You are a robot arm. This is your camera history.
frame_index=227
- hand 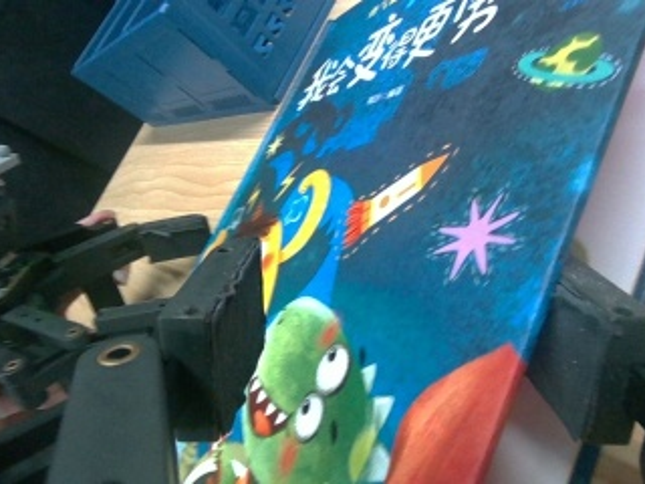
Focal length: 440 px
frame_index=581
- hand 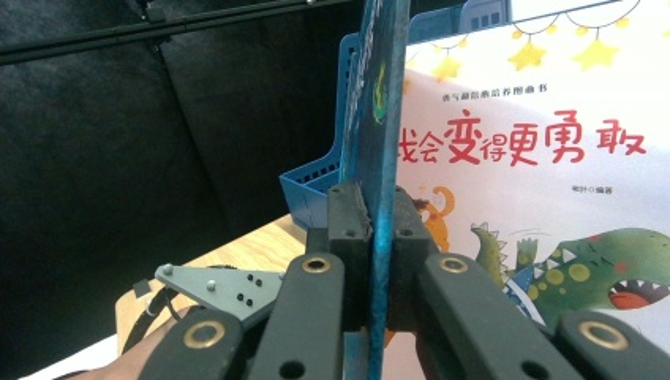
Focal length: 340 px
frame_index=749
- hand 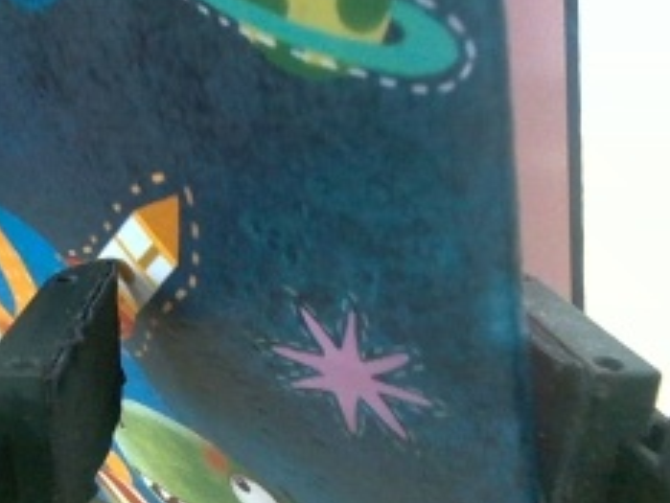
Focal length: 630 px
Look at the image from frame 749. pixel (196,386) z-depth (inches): 4.7
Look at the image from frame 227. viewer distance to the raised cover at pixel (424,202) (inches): 5.2
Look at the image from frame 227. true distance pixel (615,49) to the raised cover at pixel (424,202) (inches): 2.4
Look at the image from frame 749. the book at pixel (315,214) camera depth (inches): 3.3
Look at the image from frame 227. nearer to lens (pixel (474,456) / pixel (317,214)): pixel (474,456)
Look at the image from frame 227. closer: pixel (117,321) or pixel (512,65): pixel (512,65)
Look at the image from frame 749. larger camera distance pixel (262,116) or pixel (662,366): pixel (662,366)
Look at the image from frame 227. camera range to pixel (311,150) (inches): 8.4
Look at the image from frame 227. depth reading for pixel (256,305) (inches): 3.9
